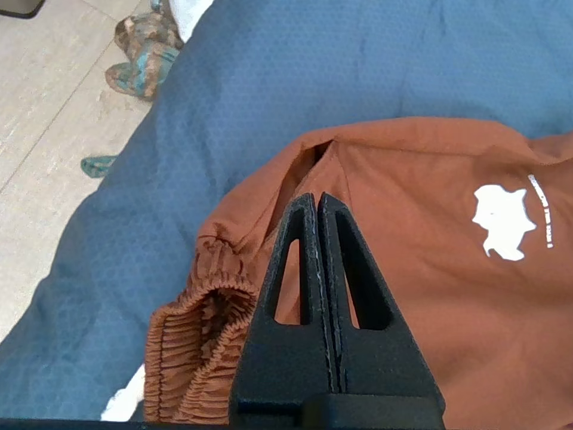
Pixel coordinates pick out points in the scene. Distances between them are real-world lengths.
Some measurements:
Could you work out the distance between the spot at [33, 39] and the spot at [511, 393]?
103.5 centimeters
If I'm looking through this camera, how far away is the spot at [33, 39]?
82.5 centimeters
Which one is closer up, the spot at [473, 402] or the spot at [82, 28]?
the spot at [473, 402]
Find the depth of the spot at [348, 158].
28.3 centimeters
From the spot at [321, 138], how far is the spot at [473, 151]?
14.2 centimeters
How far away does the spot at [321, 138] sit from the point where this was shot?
26.5 centimeters
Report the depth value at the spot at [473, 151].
32.1 centimeters
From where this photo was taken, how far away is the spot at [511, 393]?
30.1 centimeters
